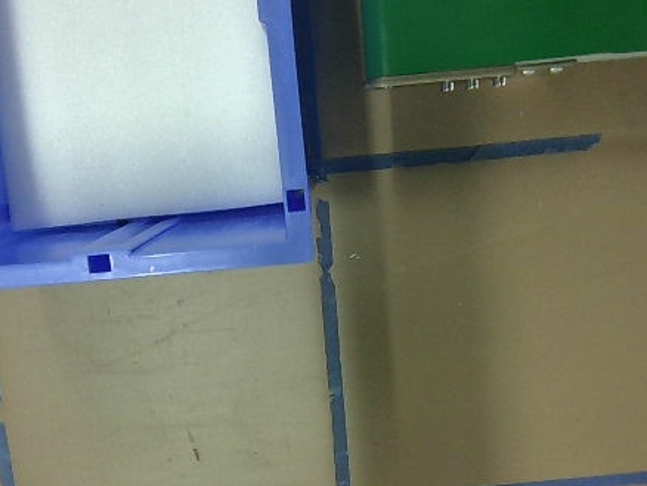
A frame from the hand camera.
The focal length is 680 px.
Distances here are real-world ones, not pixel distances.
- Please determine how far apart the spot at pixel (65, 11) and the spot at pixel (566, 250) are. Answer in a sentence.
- Going straight from the spot at pixel (65, 11) to the spot at pixel (566, 250) covers 348 mm.
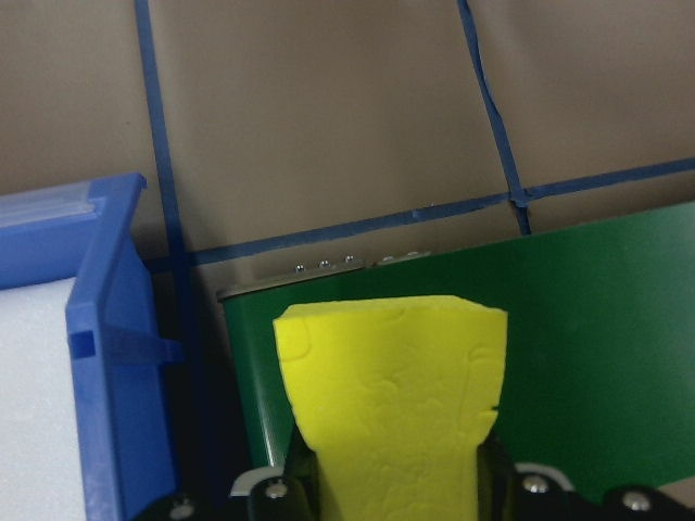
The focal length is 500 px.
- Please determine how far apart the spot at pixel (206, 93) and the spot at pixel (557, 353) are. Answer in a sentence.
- Going straight from the spot at pixel (206, 93) to the spot at pixel (557, 353) covers 292 mm.
